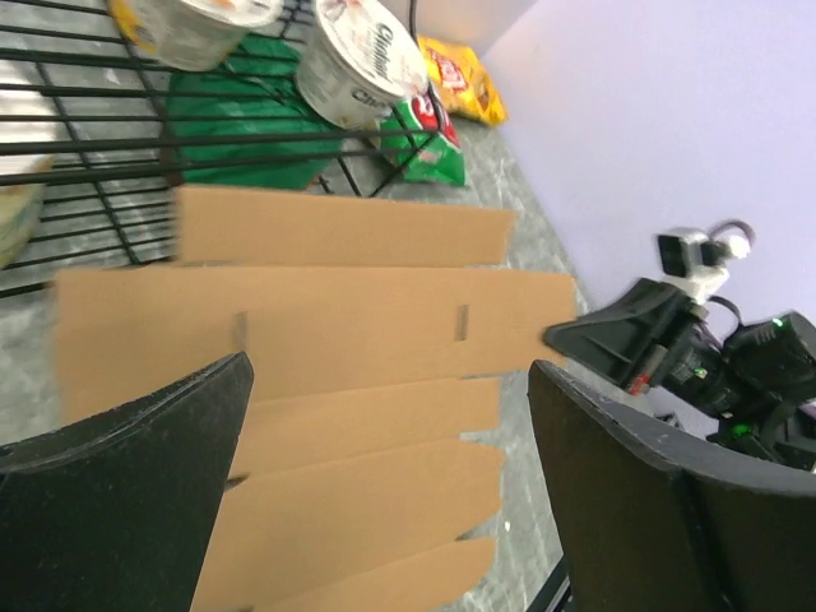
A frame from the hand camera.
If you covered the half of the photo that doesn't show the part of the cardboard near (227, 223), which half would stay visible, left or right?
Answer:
left
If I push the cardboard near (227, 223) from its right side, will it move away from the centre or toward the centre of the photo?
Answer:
away from the centre
